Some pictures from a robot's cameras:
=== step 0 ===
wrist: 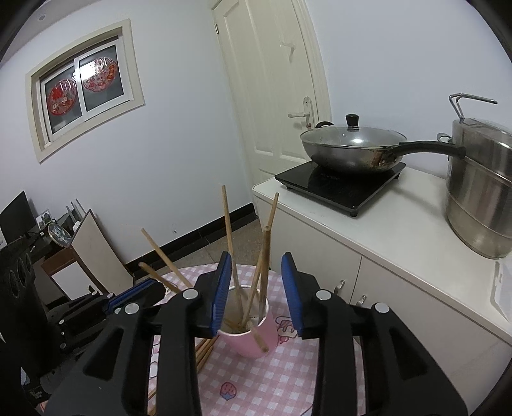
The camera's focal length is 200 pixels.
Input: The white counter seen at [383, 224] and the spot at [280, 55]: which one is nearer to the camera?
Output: The white counter seen at [383, 224]
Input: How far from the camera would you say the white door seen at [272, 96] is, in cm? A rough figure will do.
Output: Roughly 104 centimeters
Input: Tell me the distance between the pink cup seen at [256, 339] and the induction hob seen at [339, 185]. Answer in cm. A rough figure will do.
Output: Roughly 39 centimeters
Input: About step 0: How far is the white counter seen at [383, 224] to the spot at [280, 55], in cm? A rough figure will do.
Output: Roughly 97 centimeters
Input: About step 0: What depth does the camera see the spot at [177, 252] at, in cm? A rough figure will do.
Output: Roughly 167 centimeters
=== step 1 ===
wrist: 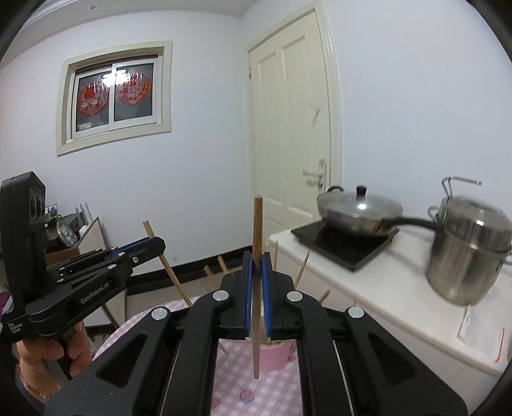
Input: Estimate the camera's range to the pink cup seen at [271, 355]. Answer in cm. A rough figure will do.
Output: Roughly 27 centimeters
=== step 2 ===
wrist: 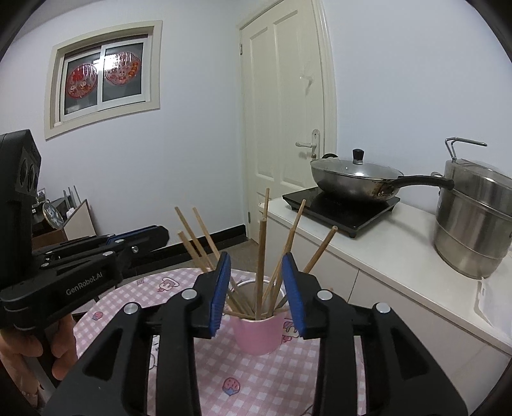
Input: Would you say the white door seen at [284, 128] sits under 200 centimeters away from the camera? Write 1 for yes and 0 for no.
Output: 1
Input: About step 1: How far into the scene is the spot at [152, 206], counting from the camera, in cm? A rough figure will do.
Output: Roughly 146 centimeters
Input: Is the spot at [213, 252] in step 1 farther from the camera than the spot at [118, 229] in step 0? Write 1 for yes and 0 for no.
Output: 1
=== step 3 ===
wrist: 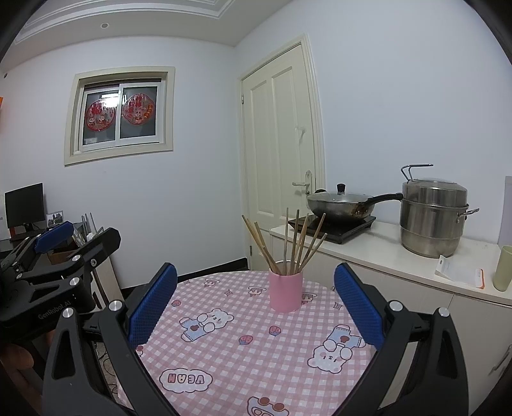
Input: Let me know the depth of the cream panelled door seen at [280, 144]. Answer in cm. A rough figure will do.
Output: Roughly 144 centimeters
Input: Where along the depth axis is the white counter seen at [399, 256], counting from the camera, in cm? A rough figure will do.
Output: Roughly 49 centimeters
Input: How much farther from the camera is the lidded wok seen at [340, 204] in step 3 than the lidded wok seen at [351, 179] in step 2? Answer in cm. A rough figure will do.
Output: 24 centimeters
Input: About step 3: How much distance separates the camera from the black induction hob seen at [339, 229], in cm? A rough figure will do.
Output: Roughly 70 centimeters
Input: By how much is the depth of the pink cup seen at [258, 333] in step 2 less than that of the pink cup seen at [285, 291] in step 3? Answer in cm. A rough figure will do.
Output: 19 centimeters
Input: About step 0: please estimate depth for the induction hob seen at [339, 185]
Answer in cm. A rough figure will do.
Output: Roughly 45 centimeters
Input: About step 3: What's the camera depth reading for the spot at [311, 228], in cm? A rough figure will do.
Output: Roughly 75 centimeters
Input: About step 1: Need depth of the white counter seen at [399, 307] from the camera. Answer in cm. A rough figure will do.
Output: Roughly 32 centimeters
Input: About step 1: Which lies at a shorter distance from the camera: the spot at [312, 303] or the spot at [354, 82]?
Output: The spot at [312, 303]
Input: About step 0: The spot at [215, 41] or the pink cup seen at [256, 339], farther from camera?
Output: The spot at [215, 41]
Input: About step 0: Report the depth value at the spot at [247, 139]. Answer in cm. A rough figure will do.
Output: Roughly 153 centimeters
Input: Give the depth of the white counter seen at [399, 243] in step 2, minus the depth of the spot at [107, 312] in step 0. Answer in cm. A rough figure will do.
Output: 29 centimeters
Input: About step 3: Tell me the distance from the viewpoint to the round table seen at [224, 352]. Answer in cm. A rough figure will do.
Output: Roughly 31 centimeters
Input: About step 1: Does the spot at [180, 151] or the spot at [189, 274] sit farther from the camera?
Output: The spot at [189, 274]
